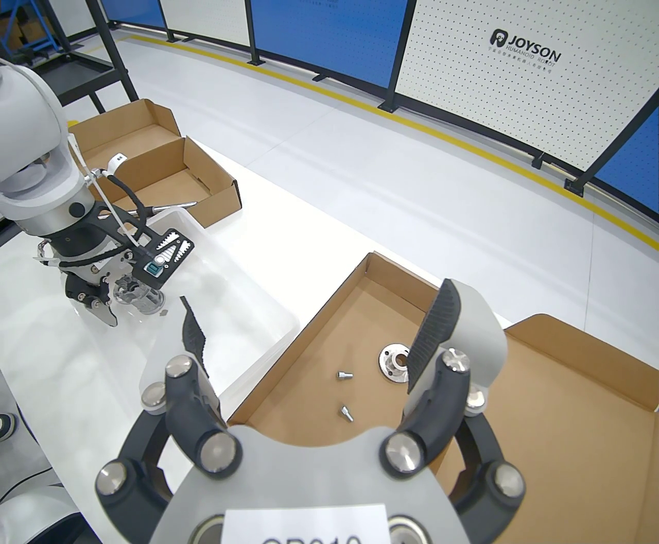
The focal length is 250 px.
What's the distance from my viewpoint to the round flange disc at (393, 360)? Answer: 13.7in
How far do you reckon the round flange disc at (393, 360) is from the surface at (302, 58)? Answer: 81.6in
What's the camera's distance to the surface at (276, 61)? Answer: 72.6in
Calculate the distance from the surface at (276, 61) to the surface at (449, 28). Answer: 50.4in
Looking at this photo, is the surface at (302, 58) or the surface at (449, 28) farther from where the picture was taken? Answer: The surface at (302, 58)
